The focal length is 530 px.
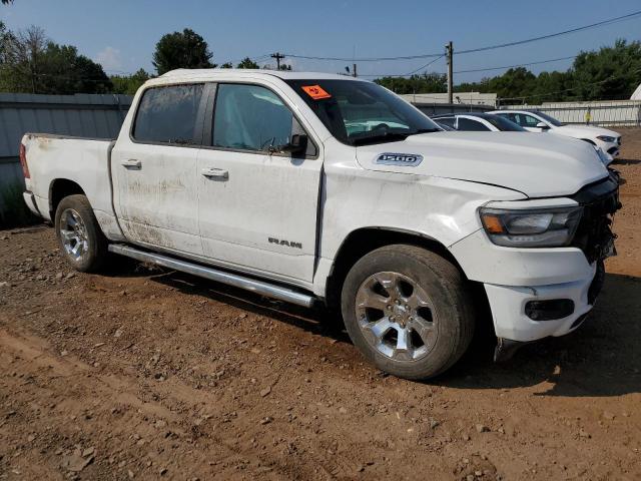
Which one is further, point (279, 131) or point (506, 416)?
point (279, 131)

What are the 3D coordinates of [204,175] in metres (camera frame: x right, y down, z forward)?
(-0.88, -0.49, 4.02)

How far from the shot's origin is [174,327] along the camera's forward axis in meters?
4.32

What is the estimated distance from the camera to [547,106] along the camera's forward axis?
1864 inches

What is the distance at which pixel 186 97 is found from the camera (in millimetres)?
4375

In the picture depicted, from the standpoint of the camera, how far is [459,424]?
2.93 metres

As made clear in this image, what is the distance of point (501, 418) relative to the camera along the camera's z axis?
2.96 metres

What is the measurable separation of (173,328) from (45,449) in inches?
62.1

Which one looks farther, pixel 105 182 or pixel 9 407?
pixel 105 182

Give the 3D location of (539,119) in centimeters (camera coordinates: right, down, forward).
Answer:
(631, -348, 1523)

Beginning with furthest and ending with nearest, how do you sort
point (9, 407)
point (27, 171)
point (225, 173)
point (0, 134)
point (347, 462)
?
point (0, 134) > point (27, 171) > point (225, 173) > point (9, 407) > point (347, 462)

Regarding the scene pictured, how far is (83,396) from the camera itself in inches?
130

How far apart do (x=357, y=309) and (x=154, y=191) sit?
2.11 meters

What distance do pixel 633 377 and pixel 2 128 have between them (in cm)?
907

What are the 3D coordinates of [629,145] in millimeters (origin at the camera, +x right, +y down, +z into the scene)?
(13136, -4024, 22453)

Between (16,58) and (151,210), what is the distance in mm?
55898

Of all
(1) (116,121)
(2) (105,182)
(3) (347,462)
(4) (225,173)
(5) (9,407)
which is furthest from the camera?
(1) (116,121)

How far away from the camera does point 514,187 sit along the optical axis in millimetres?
2830

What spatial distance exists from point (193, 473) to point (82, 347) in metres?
1.88

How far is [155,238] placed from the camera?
462cm

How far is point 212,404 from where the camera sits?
318 cm

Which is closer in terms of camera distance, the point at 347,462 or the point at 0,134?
the point at 347,462

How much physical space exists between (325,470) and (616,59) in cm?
8147
